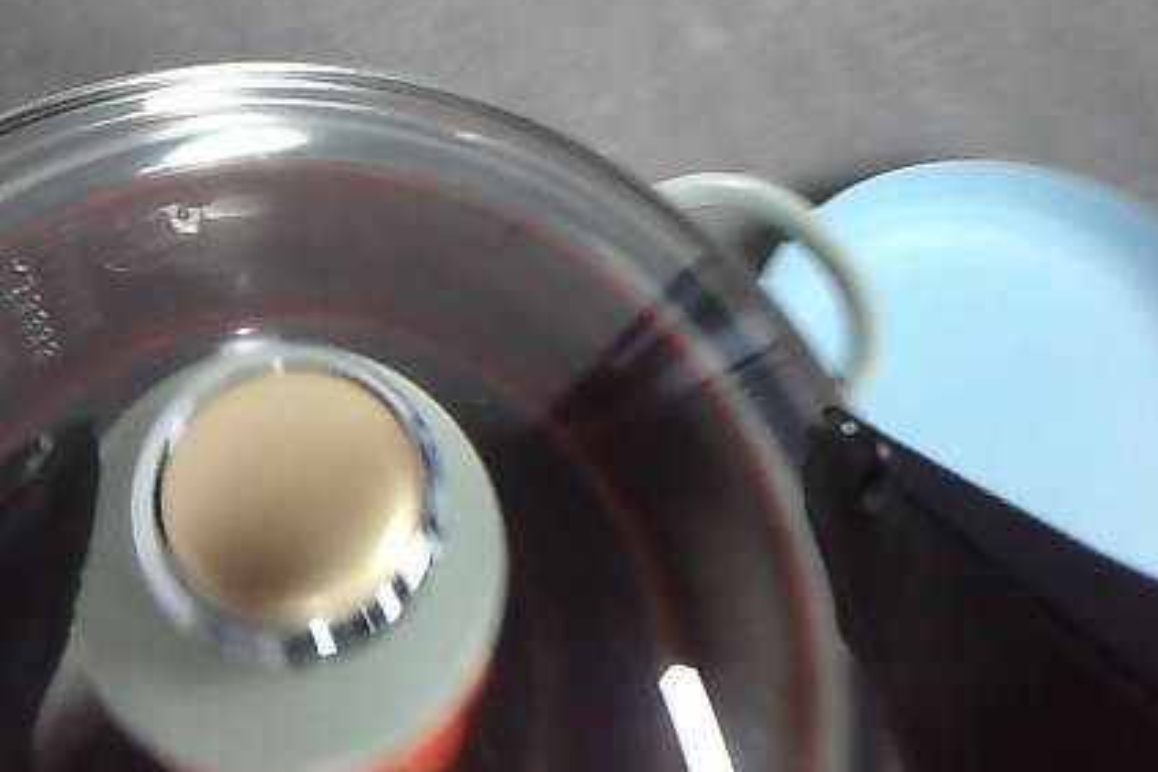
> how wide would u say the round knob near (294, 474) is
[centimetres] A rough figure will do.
I'd put it at 4 centimetres.
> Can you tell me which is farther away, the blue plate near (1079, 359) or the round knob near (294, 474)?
That's the blue plate.
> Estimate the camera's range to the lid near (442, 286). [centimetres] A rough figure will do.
Looks like 29 centimetres.
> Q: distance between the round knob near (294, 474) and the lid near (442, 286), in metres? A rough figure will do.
Roughly 0.11 metres in a straight line.
